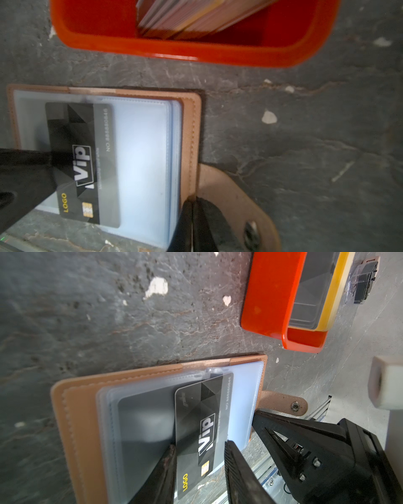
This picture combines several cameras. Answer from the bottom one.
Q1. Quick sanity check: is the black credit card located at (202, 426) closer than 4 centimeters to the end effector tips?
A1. Yes.

